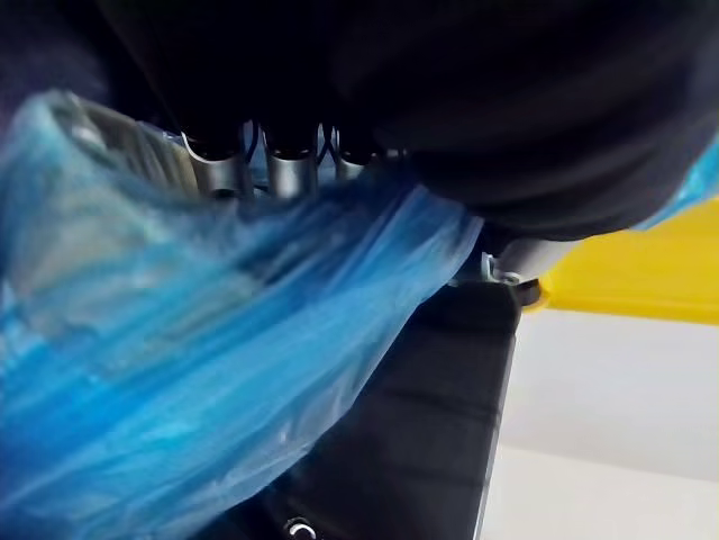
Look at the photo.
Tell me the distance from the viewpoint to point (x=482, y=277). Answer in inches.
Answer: ~4.5 in
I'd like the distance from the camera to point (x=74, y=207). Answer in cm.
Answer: ~7.3 cm
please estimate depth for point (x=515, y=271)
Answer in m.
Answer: ~0.107 m
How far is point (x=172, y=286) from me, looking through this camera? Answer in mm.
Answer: ~71 mm
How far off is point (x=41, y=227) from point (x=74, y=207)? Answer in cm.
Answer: ~0.9 cm
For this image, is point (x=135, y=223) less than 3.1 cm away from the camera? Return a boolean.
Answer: False
